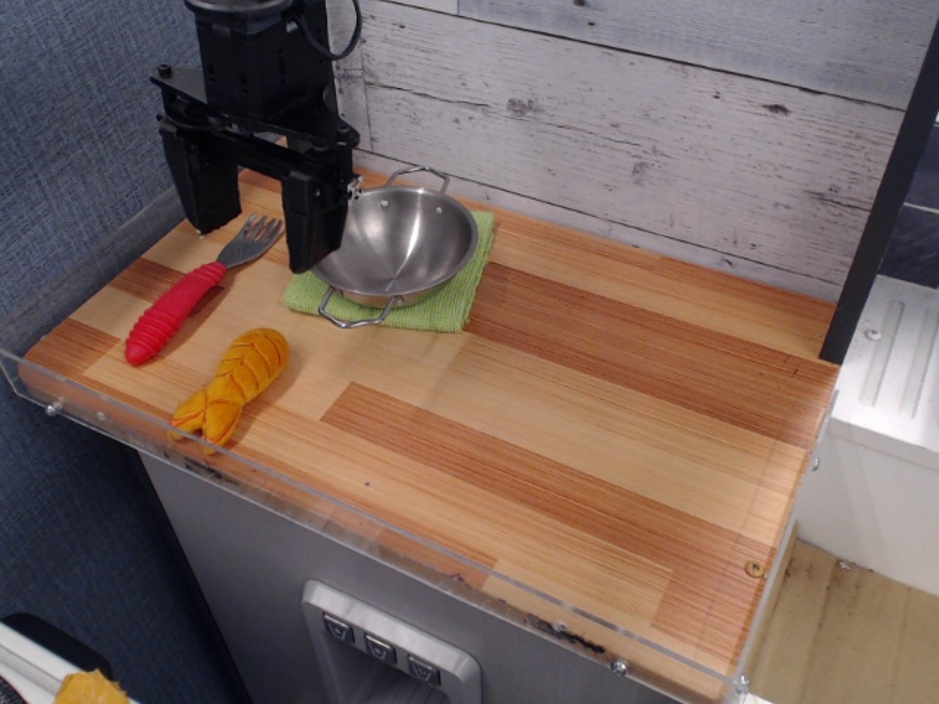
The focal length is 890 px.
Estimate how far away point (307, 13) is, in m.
0.34
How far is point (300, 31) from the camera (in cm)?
34.2
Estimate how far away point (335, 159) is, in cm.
34.9
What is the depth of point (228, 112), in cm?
34.7
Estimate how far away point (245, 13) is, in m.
0.31
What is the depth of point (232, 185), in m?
0.40
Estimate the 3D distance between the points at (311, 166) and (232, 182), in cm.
7.2
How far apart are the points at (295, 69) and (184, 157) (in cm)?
6.3
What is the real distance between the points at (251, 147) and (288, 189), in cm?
3.0
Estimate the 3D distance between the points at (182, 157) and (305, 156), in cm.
6.2
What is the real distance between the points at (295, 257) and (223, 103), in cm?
6.7
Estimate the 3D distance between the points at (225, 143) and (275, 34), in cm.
5.7
